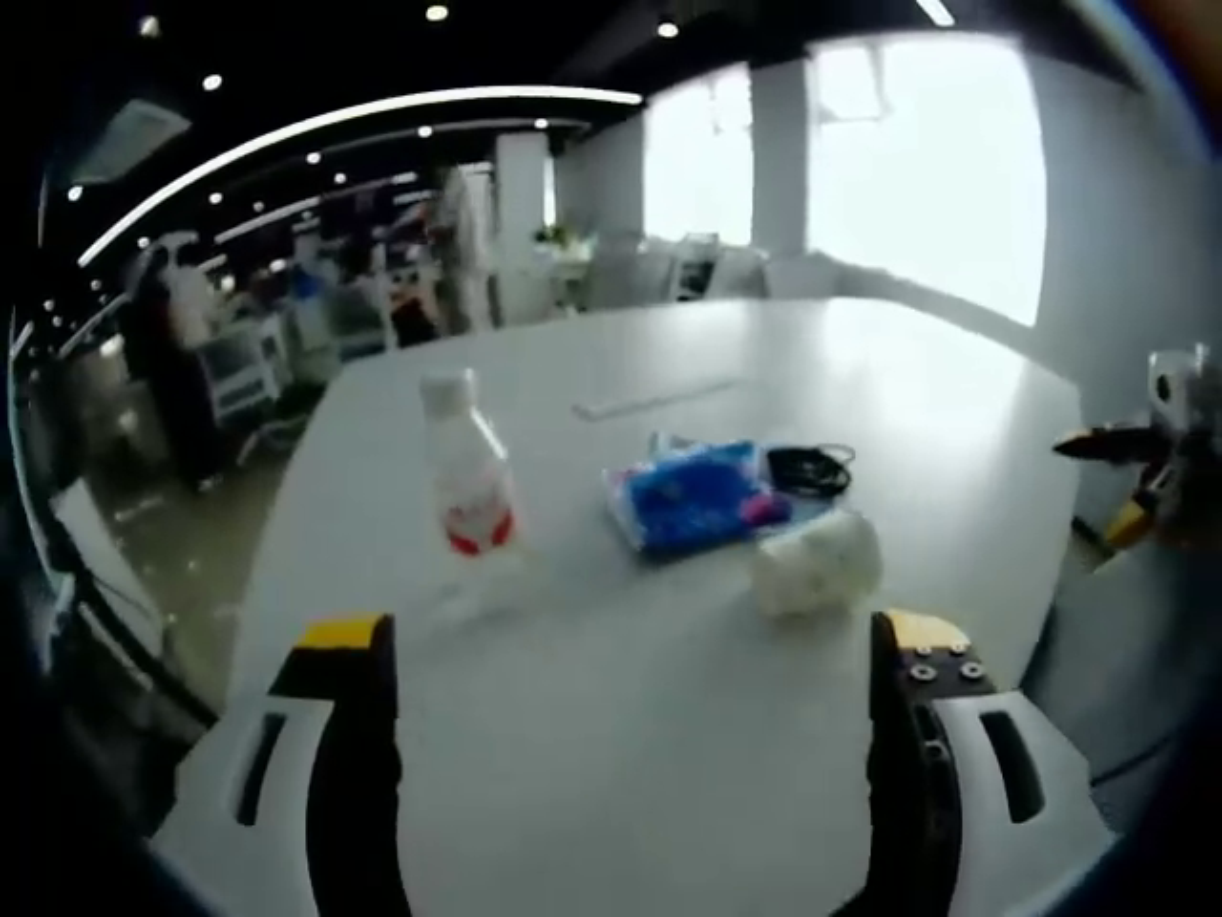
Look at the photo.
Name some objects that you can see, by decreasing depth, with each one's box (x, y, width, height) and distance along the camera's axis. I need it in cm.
blue plastic package: [605, 441, 187, 113]; 35.0 cm
white paper roll: [752, 510, 130, 107]; 24.5 cm
clear plastic bottle: [420, 369, 101, 231]; 23.4 cm

